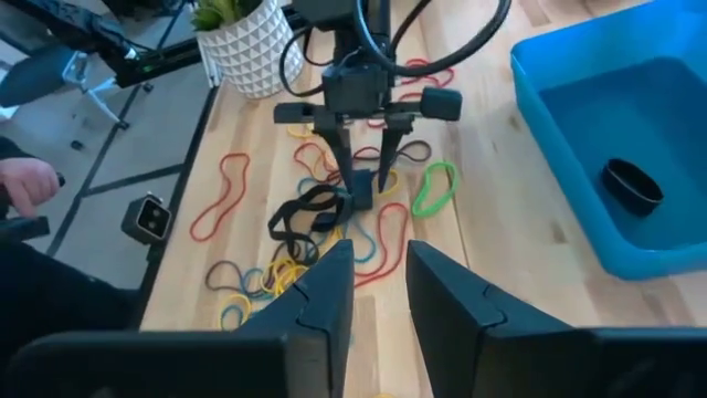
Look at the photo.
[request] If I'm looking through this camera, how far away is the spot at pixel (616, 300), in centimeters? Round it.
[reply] Approx. 28 cm
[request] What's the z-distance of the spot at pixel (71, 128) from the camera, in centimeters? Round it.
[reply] Approx. 276 cm
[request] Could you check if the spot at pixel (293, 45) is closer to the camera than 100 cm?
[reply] Yes
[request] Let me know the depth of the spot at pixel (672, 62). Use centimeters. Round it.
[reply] Approx. 38 cm
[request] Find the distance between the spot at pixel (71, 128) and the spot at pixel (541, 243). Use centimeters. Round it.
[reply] Approx. 342 cm
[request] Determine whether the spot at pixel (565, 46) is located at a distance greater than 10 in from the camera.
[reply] Yes
